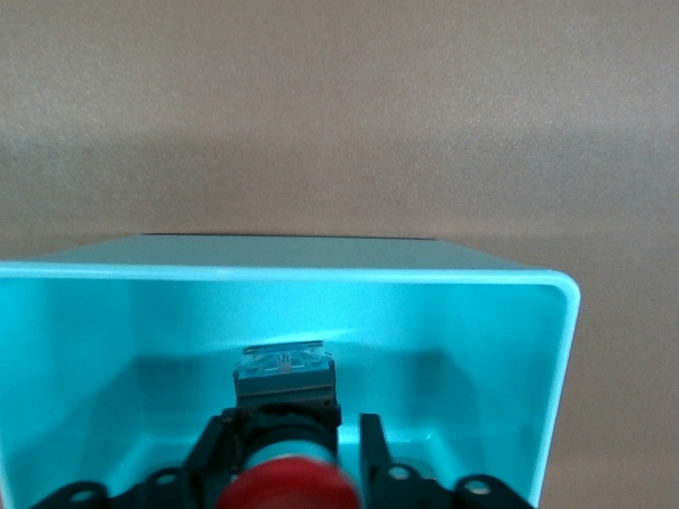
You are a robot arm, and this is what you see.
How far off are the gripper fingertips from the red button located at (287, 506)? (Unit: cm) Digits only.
6.6

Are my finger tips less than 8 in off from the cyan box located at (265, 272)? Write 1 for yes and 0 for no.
1

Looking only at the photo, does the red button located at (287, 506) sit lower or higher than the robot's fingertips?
lower

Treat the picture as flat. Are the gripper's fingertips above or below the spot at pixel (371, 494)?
above

